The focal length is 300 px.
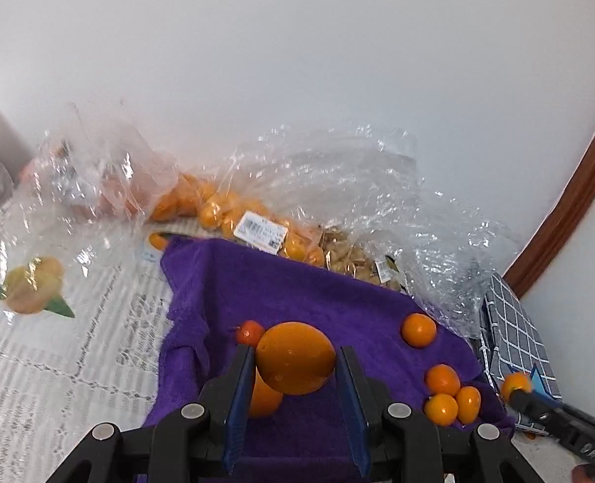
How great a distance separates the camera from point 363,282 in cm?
34.3

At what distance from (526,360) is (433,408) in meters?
0.323

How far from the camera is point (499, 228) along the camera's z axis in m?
0.308

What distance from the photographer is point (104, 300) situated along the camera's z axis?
20.5cm

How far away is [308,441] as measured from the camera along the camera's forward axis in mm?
179

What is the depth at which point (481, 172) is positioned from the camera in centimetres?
48.1

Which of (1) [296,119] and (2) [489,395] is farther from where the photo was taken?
(1) [296,119]

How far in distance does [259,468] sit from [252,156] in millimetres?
355

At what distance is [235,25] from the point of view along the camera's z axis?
1.028 feet

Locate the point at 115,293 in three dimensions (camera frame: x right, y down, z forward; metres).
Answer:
(-0.152, 0.039, 0.217)

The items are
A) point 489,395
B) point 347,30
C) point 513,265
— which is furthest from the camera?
point 513,265

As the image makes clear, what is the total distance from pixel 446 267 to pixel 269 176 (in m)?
0.278

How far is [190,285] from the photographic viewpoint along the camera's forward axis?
0.222 meters

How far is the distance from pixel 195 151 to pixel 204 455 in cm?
39.8

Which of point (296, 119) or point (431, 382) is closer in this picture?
point (431, 382)

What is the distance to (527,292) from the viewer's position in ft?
1.972

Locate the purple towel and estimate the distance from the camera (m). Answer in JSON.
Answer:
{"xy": [299, 289], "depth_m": 0.315}

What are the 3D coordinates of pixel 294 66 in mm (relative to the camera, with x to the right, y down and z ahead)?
(-3, -237, 357)
